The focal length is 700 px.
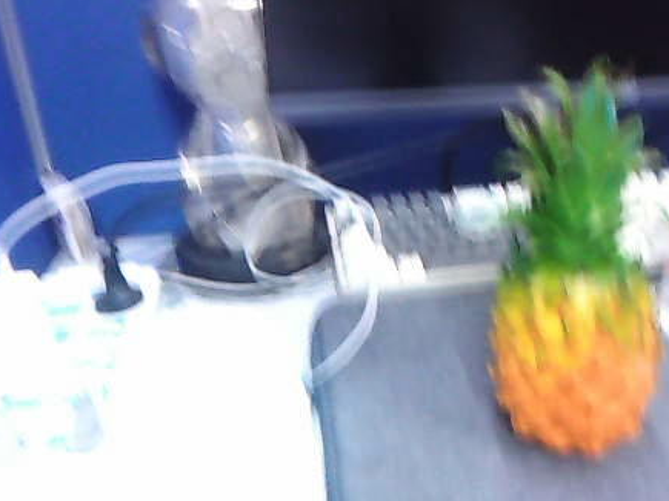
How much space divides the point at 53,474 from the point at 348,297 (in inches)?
10.55

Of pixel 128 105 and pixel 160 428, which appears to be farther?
pixel 128 105

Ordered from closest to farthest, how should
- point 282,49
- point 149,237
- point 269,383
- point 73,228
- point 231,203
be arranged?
point 269,383, point 282,49, point 231,203, point 73,228, point 149,237

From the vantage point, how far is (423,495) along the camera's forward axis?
1.284ft

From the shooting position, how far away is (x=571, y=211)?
373 mm

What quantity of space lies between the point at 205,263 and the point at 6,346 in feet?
0.69

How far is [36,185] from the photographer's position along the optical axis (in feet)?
2.42

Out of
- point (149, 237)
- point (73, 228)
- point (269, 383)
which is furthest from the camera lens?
point (149, 237)

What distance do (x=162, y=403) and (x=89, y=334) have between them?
14.5cm

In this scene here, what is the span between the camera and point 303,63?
1.856 feet

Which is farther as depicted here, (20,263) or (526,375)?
(20,263)

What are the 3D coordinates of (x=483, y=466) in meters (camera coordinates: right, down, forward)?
(0.090, 0.131, 0.411)

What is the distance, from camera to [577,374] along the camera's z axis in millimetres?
381

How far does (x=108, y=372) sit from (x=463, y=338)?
10.29 inches

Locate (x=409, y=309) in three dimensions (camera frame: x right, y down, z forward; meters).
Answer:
(0.063, 0.050, 0.580)

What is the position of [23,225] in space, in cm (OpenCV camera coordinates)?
(-28.4, -2.2, 67.8)

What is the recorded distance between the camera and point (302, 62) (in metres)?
0.56

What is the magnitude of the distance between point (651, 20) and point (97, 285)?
1.700 ft

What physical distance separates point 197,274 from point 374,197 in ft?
0.63

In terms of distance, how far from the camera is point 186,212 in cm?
68.4

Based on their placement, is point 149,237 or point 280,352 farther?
point 149,237

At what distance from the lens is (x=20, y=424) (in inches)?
17.98

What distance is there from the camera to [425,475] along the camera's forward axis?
40.7 cm
